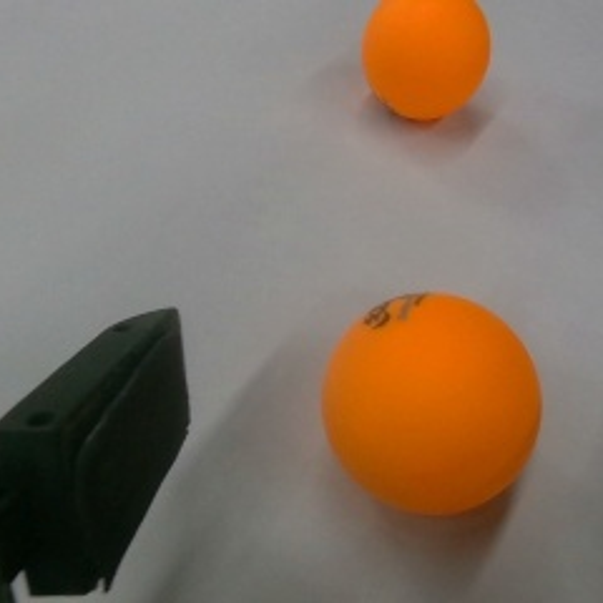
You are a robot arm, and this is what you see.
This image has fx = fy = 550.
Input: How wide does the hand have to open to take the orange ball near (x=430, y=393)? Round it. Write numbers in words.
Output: Four centimetres
